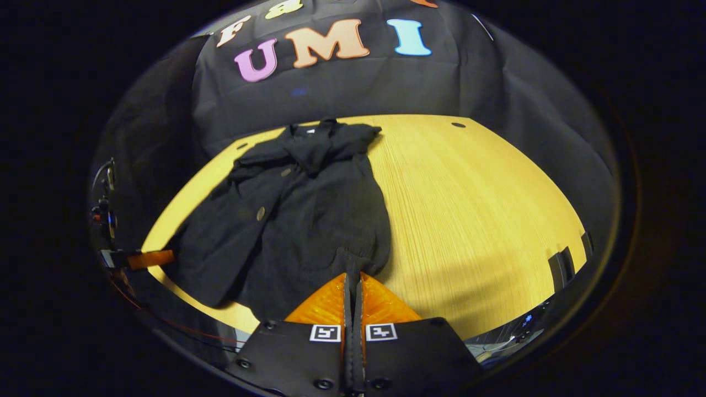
Q: Relative to the camera, is the spot at 399,334 nearer than the spot at 400,98? Return a boolean.
A: true
Q: How distant is the spot at 332,204 from the spot at 400,98?
A: 75.4 cm
Q: I'd like the distance from the camera to the spot at 332,204.
A: 25.2 cm
Q: How far is the spot at 362,272 from where the picture was taken?
A: 15.2 cm
Q: I want to know how far the spot at 410,95 is from the camera.
A: 61.7 cm
Q: In this picture, how far from the camera is the spot at 263,200?
A: 26.8 cm
Q: Measure the straight-line distance from the spot at 362,272 to the spot at 279,95.
A: 101.2 cm
Q: So how far away from us is the spot at 279,95 in this picture?
A: 69.9 cm
